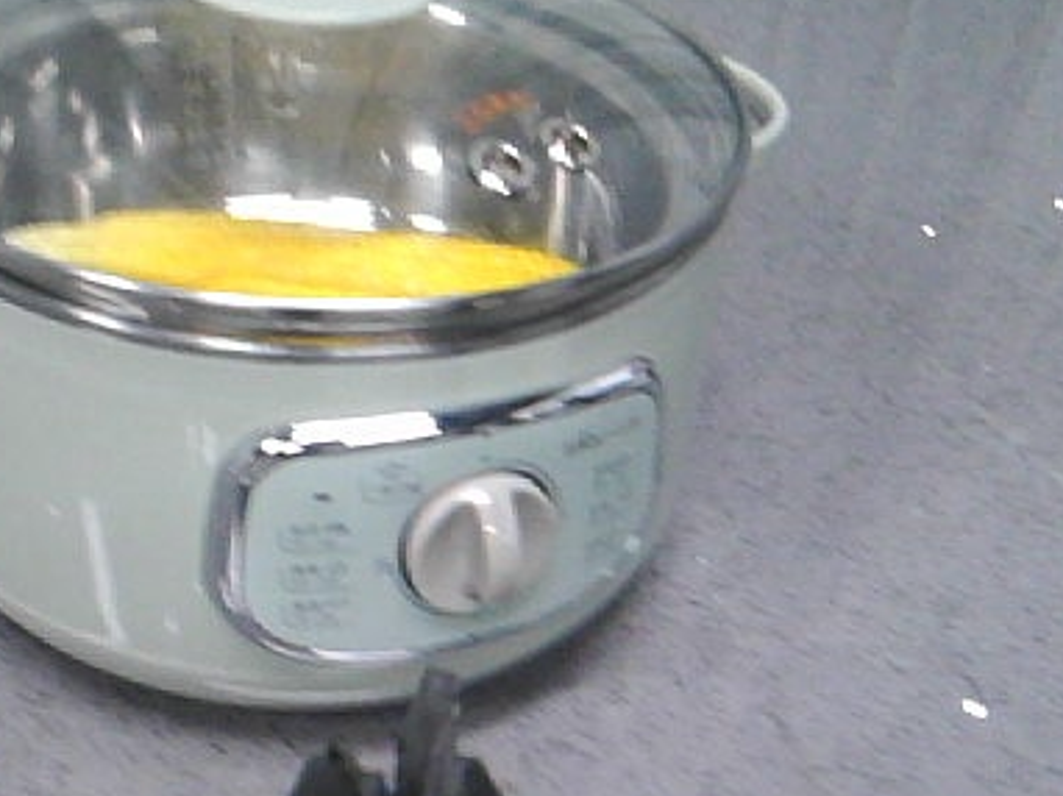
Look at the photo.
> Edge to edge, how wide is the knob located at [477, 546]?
1.5 inches
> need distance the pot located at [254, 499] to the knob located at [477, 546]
2.0 inches
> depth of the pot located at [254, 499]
12.1 inches
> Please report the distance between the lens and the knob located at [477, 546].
12.3 inches
